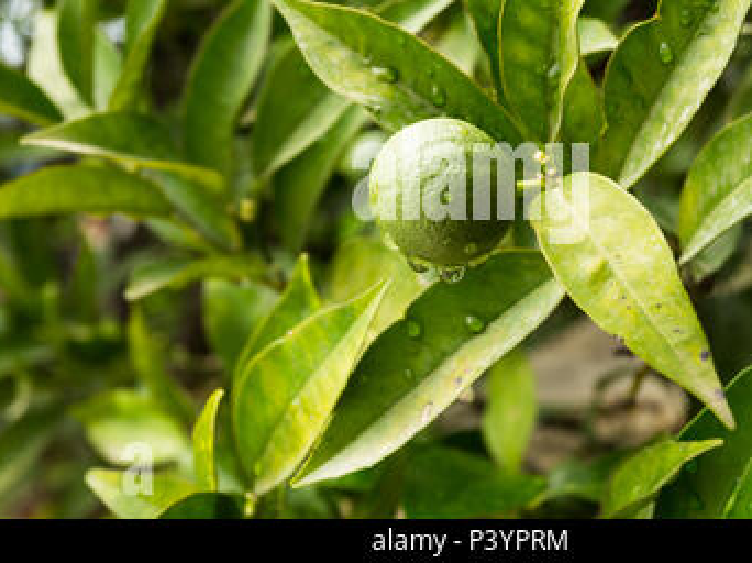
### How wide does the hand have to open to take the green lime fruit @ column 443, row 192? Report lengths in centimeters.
3.4 centimeters

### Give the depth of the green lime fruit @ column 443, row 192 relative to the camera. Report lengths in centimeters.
31.4 centimeters

